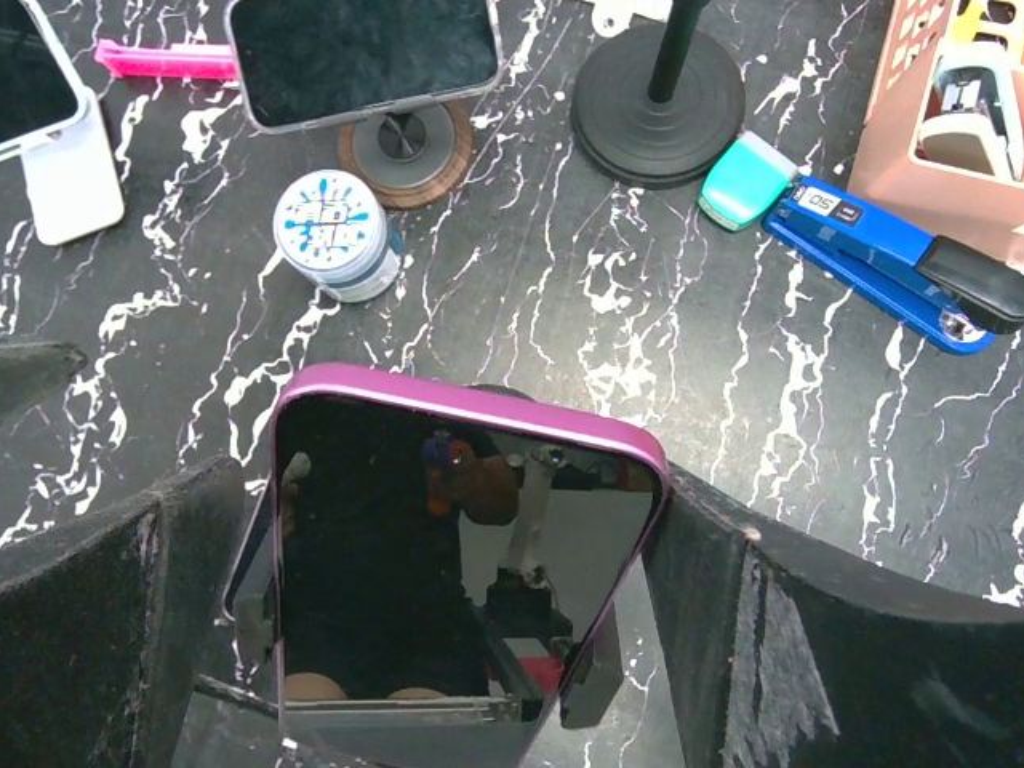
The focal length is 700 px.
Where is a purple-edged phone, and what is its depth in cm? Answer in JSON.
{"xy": [468, 504], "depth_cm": 12.8}
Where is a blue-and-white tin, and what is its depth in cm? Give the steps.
Location: (336, 239)
Opposite edges: (290, 186), (389, 286)
Span in pixels = √((389 - 290)² + (286 - 186)²) = 141 px
True span ≈ 8.6 cm
Depth = focal length · true span / span in pixels = 700 · 8.6 / 141 = 42.7 cm
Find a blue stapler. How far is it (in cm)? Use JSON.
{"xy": [957, 296], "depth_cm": 38.1}
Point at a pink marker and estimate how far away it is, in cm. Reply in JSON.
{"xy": [204, 63], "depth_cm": 48.5}
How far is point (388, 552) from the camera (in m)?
0.138
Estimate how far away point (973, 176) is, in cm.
35.2
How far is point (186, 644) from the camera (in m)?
0.120
